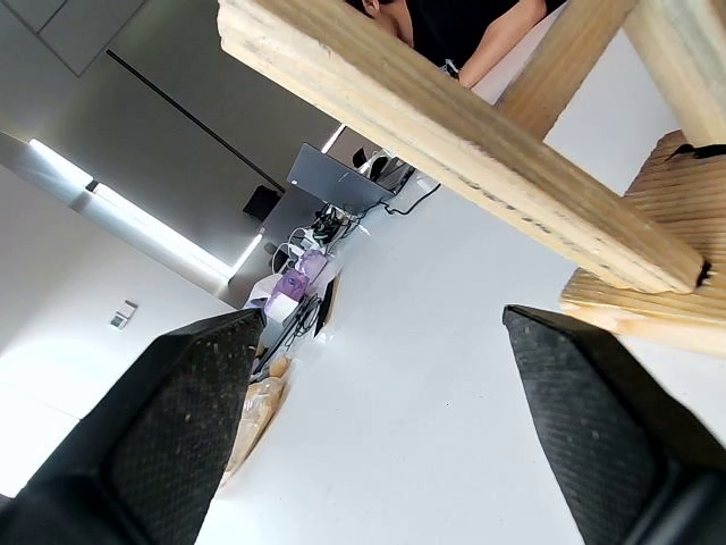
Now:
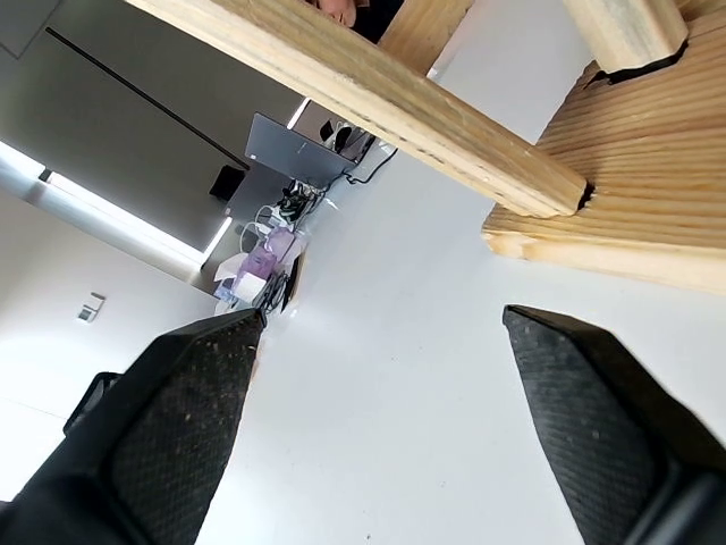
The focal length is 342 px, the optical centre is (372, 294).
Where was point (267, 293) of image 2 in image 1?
[298, 315]
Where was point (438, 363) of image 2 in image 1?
[503, 418]
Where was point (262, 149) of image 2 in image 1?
[304, 175]
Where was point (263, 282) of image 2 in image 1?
[295, 303]
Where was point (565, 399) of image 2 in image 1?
on the gripper
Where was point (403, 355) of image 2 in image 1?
[460, 403]
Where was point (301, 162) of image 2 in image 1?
[340, 190]
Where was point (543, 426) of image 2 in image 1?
on the gripper
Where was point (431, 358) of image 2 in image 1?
[495, 411]
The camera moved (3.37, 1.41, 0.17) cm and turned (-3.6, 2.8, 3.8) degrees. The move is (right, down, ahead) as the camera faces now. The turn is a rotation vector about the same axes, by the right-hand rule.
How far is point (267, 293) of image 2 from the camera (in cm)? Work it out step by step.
In image 1: (298, 315)
Lens distortion: small
With the camera's turn undone = (298, 315) rotated by (3.6, -2.8, -3.8) degrees = (281, 299)
Parallax in x = 281 - 267 = 14 px
Pixels from centre = 281 - 372 = -91 px
Depth = (focal length × move right - pixels from centre × move ahead) / parallax = (342 × 3.37 - (-91) × 0.17) / 14 = (1152.54 - (-15.47)) / 14 = 1168.01 / 14 = 83.4 cm
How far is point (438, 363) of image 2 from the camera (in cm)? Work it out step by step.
In image 1: (503, 418)
Lens distortion: small
With the camera's turn undone = (503, 418) rotated by (3.6, -2.8, -3.8) degrees = (489, 384)
Parallax in x = 489 - 438 = 51 px
Pixels from centre = 489 - 372 = 117 px
Depth = (focal length × move right - pixels from centre × move ahead) / parallax = (342 × 3.37 - 117 × 0.17) / 51 = (1152.54 - 19.89) / 51 = 1132.65 / 51 = 22.2 cm
